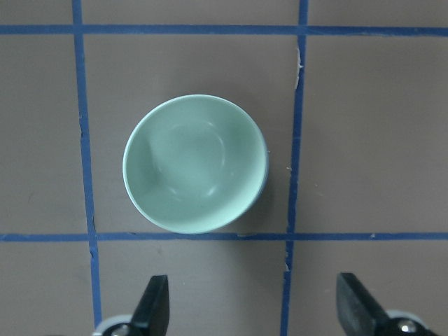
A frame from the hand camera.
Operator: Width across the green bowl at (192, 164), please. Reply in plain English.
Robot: The green bowl at (192, 164) is approximately 13.8 centimetres in width.
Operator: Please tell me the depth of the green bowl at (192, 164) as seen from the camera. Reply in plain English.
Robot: Relative to the camera, the green bowl at (192, 164) sits at a depth of 36.7 centimetres.
